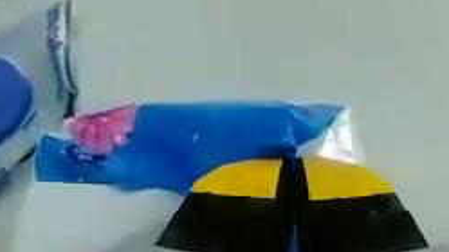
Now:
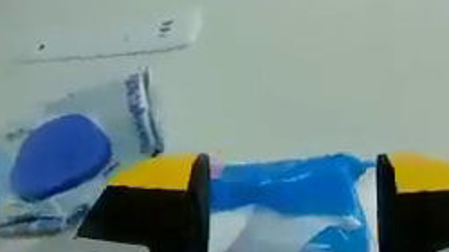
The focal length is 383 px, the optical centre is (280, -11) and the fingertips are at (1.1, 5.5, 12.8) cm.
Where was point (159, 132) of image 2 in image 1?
[73, 69]
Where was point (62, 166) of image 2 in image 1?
out of view
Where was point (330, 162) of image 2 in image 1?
[266, 114]
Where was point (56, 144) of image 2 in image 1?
out of view
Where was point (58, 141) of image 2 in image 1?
out of view
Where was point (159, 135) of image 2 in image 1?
[73, 73]
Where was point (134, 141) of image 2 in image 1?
[51, 83]
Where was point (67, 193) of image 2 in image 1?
out of view
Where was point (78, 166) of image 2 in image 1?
out of view
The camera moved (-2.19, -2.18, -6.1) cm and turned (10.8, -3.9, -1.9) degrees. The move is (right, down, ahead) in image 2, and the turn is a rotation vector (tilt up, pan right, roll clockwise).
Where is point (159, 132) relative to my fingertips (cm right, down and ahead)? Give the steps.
In image 1: (73, 69)
Lens distortion: too large to triangulate
Estimated depth ≈ 26.4 cm
Right of the camera ≈ -9.1 cm
Down from the camera ≈ 10.8 cm
From the fingertips = (right, down, depth) - fingertips = (-9.1, 10.8, 26.4) - (1.1, 5.5, 12.8) = (-10.2, 5.3, 13.6) cm
Between the fingers? no
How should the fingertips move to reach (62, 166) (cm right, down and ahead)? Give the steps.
In image 1: out of view, so can't triangulate
Estimated depth ≈ 24.6 cm
Right of the camera ≈ -17.6 cm
Down from the camera ≈ 14.3 cm
From the fingertips = (right, down, depth) - fingertips = (-17.6, 14.3, 24.6) - (1.1, 5.5, 12.8) = (-18.7, 8.8, 11.8) cm
Between the fingers? no
